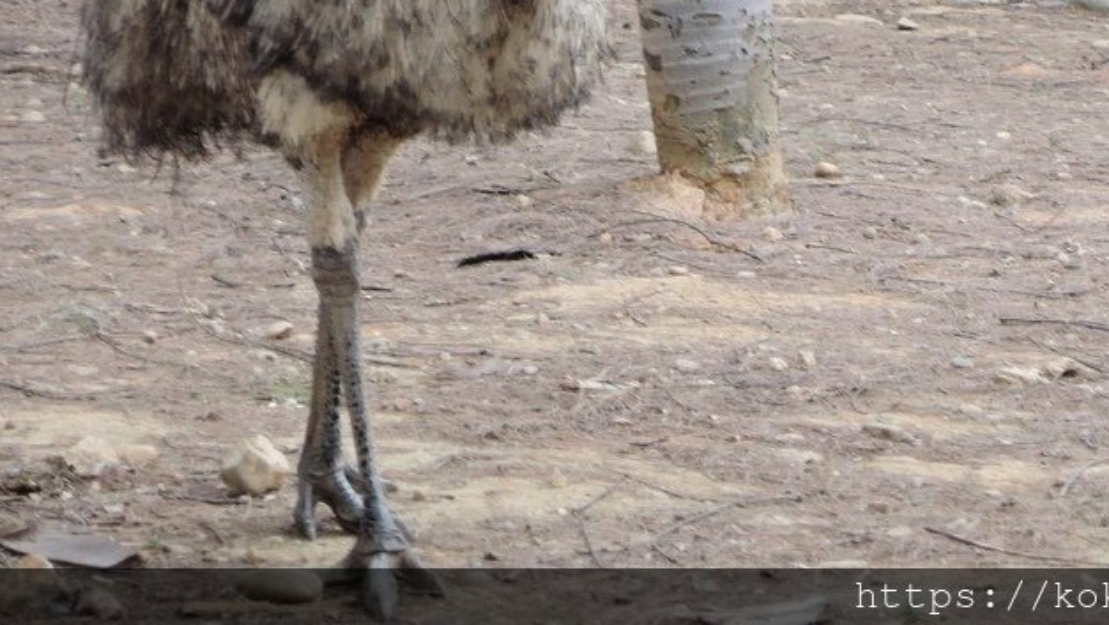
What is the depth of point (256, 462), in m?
7.785
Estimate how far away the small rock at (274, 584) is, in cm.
707.0
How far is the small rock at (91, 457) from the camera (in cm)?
785.9
